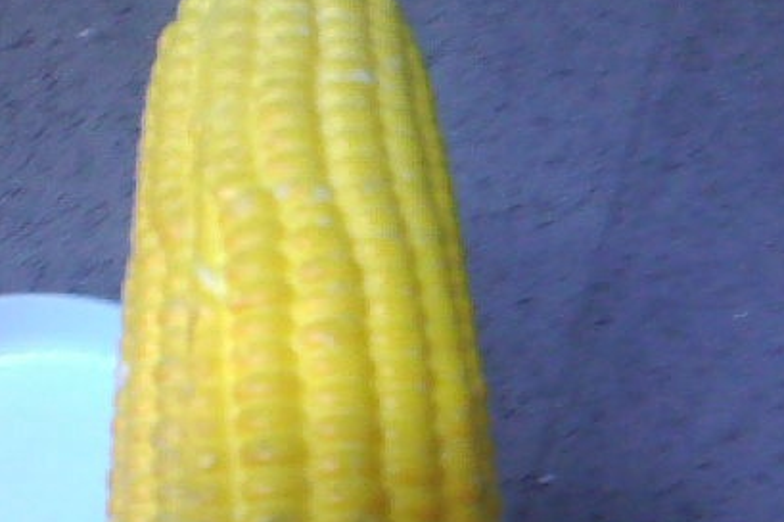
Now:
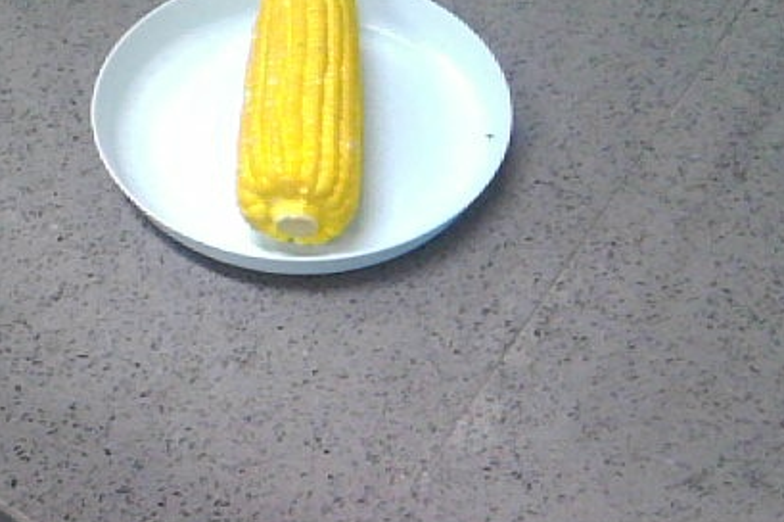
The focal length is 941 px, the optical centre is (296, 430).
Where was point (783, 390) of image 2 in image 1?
out of view
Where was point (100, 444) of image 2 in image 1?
out of view
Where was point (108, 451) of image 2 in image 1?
out of view
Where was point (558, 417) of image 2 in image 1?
out of view
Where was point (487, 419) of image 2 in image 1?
out of view
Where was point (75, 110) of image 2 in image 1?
out of view
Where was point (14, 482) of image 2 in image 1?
out of view
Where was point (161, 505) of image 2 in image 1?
out of view
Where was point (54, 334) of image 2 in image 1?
out of view
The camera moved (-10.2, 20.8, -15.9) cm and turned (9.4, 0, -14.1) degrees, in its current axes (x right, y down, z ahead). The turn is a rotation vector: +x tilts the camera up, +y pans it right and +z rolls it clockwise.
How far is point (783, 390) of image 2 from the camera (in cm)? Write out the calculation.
Match in image 1: out of view, so can't triangulate
Estimated depth ≈ 36.7 cm
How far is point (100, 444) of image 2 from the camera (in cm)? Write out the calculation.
Match in image 1: out of view, so can't triangulate
Estimated depth ≈ 35.1 cm
